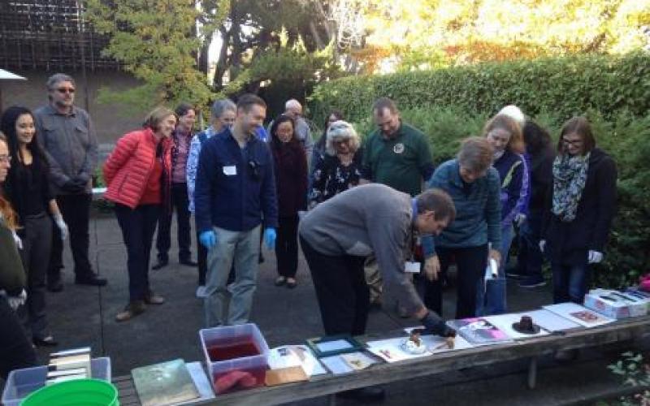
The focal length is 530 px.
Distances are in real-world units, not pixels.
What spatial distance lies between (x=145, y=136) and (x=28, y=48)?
11.2 m

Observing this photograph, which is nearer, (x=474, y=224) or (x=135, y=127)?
(x=474, y=224)

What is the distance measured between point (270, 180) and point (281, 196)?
119 centimetres

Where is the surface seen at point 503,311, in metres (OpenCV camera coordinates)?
(1.39, 0.84, 4.13)

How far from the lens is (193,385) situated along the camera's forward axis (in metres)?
2.77

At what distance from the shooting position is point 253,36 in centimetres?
2138

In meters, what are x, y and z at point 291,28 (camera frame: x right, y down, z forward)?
(-1.25, -6.47, 19.75)

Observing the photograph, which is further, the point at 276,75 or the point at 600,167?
the point at 276,75

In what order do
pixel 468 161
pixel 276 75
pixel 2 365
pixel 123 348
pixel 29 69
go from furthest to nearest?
pixel 276 75, pixel 29 69, pixel 123 348, pixel 468 161, pixel 2 365

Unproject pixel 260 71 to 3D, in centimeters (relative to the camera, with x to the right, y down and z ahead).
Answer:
(-195, -399, 1606)

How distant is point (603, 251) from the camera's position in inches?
153

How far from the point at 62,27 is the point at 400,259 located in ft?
45.0

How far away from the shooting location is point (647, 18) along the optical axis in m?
9.10

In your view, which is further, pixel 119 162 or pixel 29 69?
pixel 29 69

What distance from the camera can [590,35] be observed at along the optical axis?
31.9 ft

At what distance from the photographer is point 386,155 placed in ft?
15.6

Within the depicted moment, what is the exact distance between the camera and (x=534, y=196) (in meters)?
5.19

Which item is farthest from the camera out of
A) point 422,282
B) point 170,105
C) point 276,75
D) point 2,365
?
point 276,75

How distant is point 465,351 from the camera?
3141 mm

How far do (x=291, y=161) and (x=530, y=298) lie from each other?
2.69 meters

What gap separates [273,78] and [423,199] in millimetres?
14162

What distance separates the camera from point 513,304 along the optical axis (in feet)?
16.4

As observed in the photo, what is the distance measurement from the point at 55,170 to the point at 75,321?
4.54 feet
